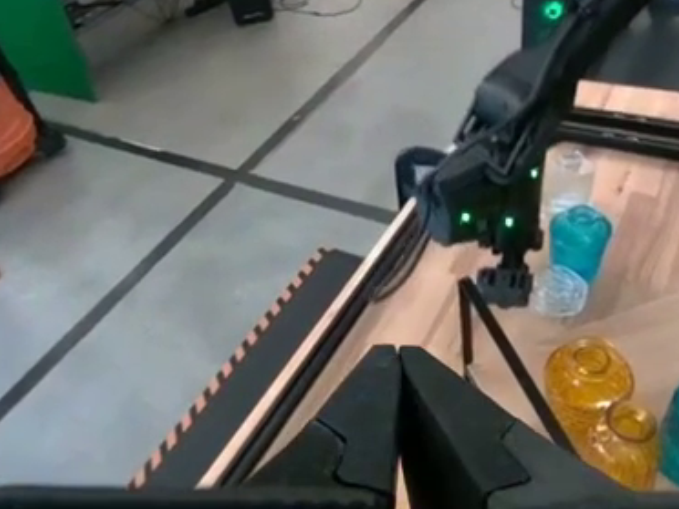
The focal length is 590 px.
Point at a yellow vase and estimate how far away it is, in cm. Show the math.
Location: (586, 371)
Opposite edges: (550, 359), (607, 408)
Size in the image = √((607 - 550)² + (408 - 359)²) = 75 px
True size ≈ 6.0 cm
Depth = focal length · true size / size in the image = 590 · 6.0 / 75 = 47.2 cm
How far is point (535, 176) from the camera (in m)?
0.561
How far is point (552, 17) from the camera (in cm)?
231.4
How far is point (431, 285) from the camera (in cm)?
76.9
